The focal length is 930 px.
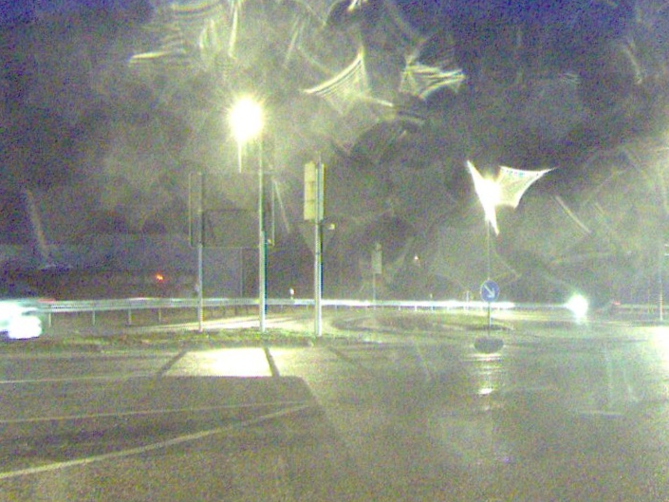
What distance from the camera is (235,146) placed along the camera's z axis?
19622 mm

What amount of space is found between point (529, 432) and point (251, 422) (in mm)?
2486

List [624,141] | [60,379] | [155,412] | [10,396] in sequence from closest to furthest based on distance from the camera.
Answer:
[155,412] → [10,396] → [60,379] → [624,141]

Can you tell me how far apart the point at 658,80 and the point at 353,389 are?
27119 millimetres

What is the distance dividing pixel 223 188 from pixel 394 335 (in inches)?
189

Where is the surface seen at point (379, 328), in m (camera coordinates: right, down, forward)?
(1.00, 1.66, 20.81)

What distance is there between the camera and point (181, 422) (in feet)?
27.5

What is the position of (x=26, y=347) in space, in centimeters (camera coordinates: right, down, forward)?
(-494, 150, 1512)

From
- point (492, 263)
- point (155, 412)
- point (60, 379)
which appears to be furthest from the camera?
point (492, 263)

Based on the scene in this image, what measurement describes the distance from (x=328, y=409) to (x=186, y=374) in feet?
10.8

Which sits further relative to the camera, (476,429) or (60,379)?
(60,379)

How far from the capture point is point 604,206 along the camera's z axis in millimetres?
35080

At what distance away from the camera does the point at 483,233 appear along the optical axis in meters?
25.2

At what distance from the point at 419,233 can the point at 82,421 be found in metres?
17.7

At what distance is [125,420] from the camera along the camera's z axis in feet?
27.7

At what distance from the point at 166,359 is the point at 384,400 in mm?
4931

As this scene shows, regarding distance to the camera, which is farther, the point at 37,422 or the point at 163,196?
the point at 163,196

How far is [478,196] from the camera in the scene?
83.0 feet

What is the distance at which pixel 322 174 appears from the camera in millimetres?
19296

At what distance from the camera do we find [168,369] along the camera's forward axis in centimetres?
1253

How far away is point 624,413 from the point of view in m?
9.30

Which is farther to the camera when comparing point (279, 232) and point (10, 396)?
point (279, 232)

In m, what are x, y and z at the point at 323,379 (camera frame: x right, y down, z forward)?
(-0.14, 1.51, 11.44)
